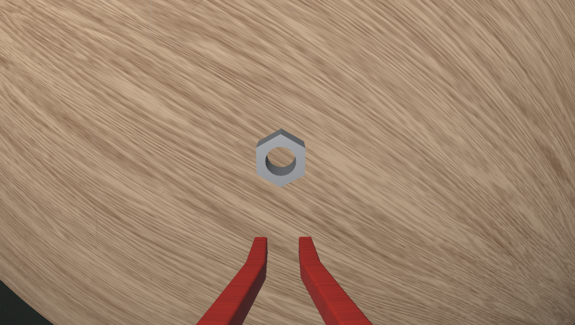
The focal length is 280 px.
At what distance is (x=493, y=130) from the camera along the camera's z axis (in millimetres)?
194

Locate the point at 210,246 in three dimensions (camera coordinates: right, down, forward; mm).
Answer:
(-66, 71, 230)

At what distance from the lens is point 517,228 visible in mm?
229

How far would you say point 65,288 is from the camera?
0.860 feet

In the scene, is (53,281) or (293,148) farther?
(53,281)

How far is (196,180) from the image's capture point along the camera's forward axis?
20.9 cm

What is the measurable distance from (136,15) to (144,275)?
236 mm

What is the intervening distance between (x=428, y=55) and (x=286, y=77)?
10.4cm

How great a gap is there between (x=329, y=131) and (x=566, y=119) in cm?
25.6

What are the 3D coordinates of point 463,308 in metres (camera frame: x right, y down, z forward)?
(0.212, 0.176, 0.266)

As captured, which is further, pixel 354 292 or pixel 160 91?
pixel 354 292

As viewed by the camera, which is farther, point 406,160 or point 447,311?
point 447,311

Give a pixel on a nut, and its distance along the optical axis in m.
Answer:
(276,171), 0.195 m

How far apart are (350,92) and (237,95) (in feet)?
0.252

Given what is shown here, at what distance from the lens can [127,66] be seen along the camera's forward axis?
179 millimetres

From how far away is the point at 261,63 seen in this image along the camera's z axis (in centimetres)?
18.1

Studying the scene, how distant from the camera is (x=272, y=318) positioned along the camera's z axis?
0.855 feet

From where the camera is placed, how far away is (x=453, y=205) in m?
0.217
